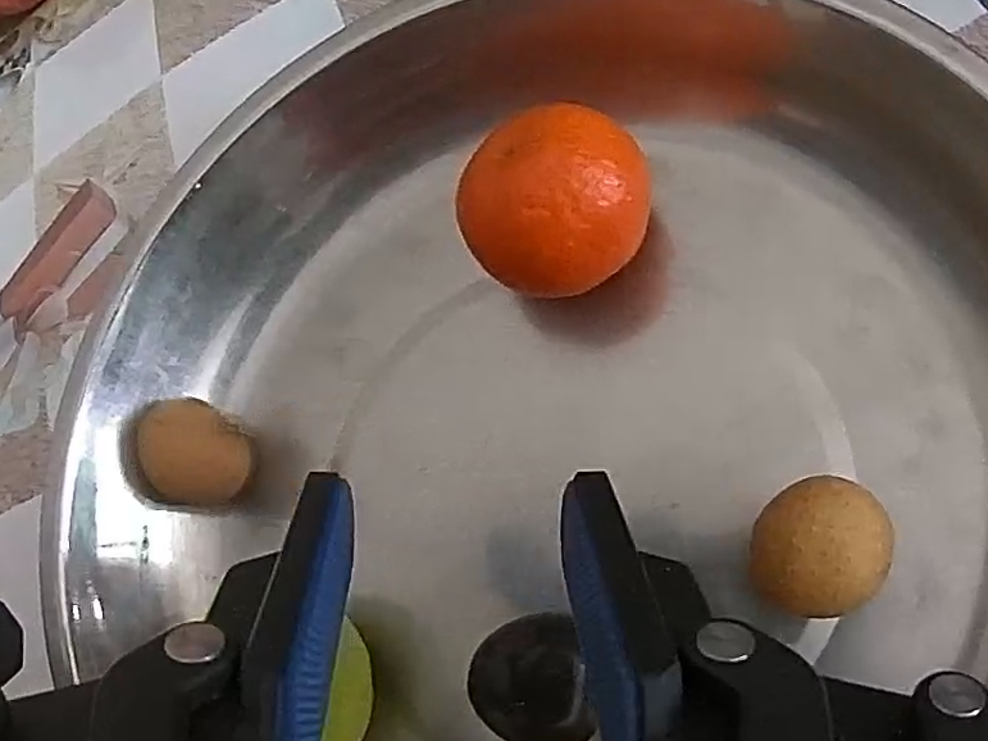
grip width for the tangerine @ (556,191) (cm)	3.9
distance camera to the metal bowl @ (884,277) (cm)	14.5
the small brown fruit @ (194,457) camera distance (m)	0.174
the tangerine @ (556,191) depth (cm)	14.6
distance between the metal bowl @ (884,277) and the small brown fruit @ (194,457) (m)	0.158
